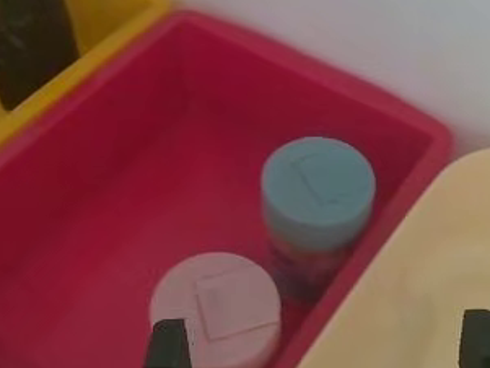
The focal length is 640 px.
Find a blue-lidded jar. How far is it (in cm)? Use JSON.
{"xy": [316, 181], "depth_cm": 27.8}
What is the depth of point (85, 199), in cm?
35.7
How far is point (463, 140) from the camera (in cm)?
33.8
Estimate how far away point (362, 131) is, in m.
0.341
